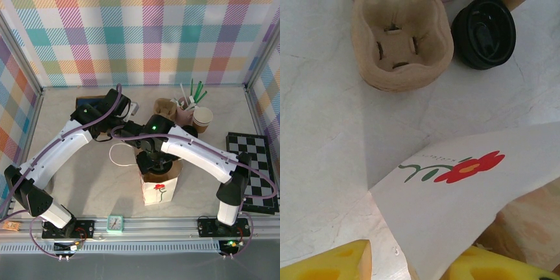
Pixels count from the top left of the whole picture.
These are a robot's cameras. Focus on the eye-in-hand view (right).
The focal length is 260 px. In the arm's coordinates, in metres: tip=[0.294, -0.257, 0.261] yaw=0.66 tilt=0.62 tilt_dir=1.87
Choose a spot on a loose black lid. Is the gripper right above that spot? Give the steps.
Loose black lid: at (483, 33)
Where the gripper would land: (404, 252)
Gap right in the picture ≈ 0.170 m
Gap up in the picture ≈ 0.237 m
Picture right, in the arm's axes = (cos(yaw), sin(yaw)) = (cos(0.66), sin(0.66)) = (0.790, 0.613)
Picture up, in the arm's axes = (-sin(yaw), cos(yaw)) = (-0.613, 0.790)
Move = gap right × picture right + gap up × picture up = 0.170 × (0.790, 0.613) + 0.237 × (-0.613, 0.790) = (-0.011, 0.291) m
Goal = tip + move = (0.294, -0.257) + (-0.011, 0.291) = (0.283, 0.034) m
Length of the move = √((-0.011)² + 0.291²) = 0.291 m
Lined up (within 0.02 m)? 0.291 ≥ 0.02, so no
